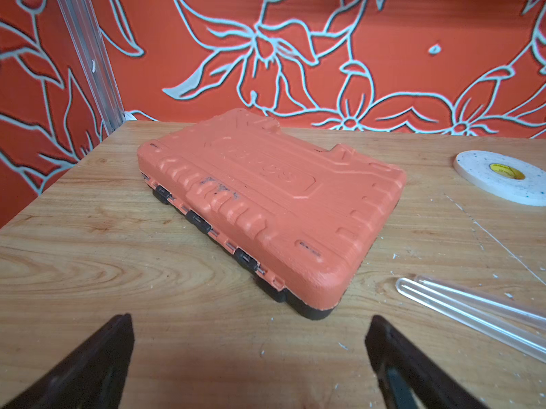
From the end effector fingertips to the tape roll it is 0.445 meters.
